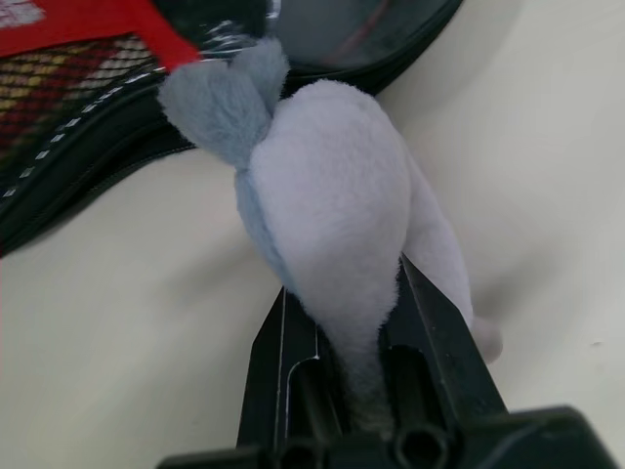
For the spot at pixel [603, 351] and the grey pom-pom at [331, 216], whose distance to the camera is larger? the spot at pixel [603, 351]
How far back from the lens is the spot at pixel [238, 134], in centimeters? 6.7 centimeters
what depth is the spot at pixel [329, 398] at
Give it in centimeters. 6.1 centimeters
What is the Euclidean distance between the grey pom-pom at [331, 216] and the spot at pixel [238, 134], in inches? 0.9 inches
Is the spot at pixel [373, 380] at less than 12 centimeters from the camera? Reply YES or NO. YES
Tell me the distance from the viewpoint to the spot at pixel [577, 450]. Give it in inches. 1.7 inches
